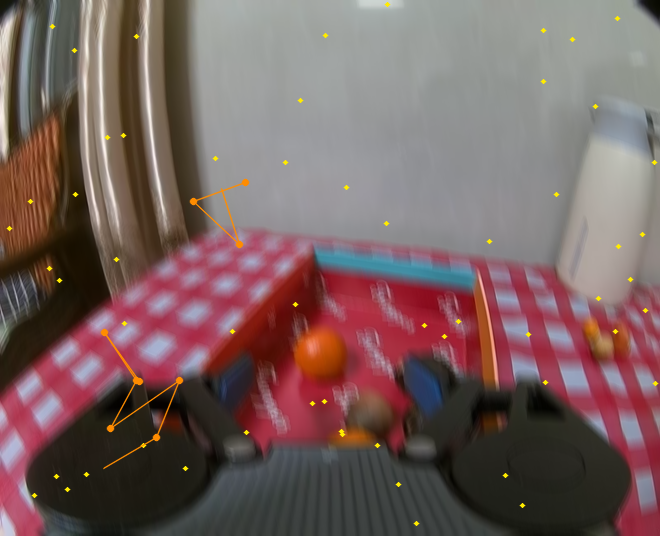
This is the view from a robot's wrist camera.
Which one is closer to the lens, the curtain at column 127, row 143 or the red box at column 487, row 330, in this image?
red box
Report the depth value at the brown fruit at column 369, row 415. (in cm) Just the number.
17.5
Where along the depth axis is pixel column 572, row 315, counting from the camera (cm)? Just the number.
28.7
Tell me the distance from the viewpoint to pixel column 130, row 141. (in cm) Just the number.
44.4
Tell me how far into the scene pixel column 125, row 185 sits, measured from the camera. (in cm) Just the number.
45.7
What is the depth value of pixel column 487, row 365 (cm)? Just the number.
17.6
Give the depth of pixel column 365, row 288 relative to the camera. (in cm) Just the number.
31.4
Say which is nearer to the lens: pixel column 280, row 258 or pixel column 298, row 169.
pixel column 280, row 258
